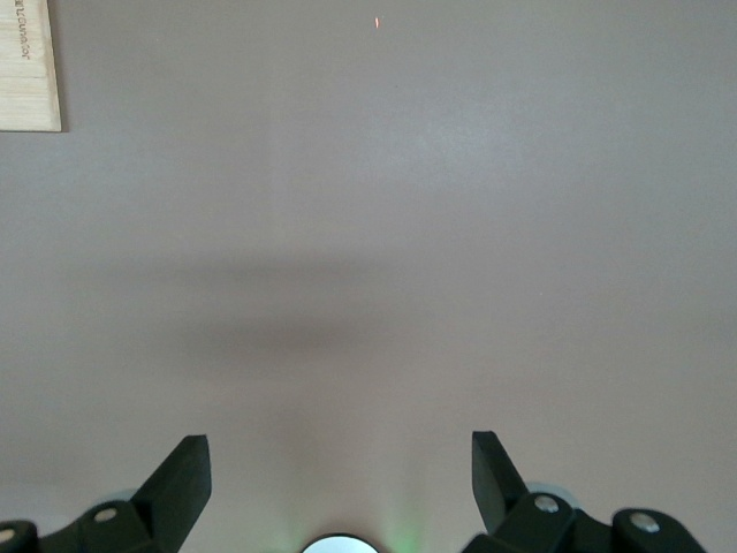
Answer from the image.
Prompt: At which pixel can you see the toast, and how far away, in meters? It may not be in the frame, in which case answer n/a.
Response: n/a

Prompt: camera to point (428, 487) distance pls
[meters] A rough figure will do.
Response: About 0.68 meters.

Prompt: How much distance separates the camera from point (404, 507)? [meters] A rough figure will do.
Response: About 0.69 meters.

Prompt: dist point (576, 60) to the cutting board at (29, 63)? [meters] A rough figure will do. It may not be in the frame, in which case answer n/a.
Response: About 0.70 meters.

